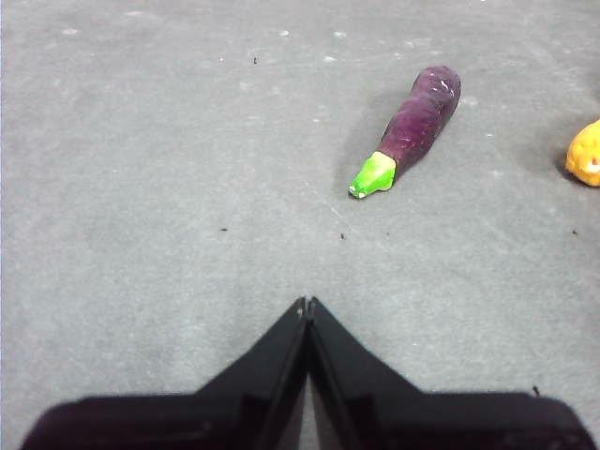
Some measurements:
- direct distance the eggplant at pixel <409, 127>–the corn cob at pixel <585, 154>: 12.1 cm
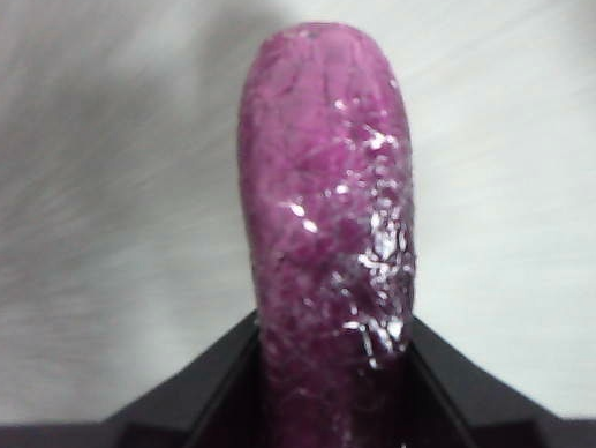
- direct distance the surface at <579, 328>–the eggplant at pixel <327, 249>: 15.9 cm
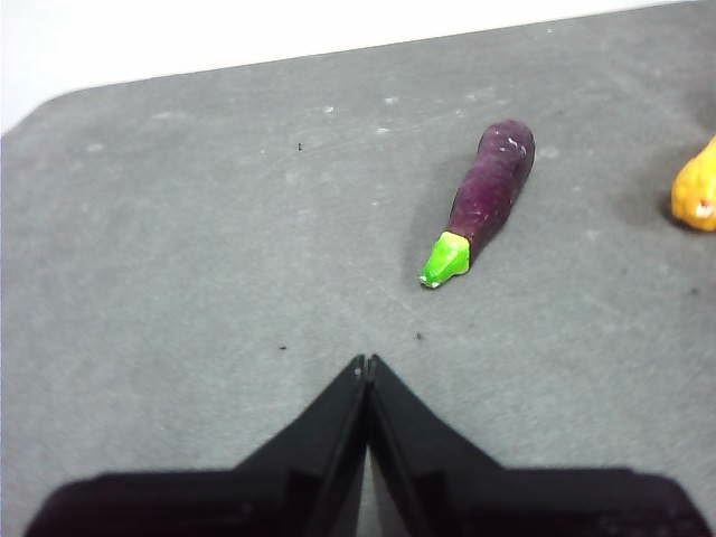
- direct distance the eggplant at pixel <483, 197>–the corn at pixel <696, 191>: 12.0 cm
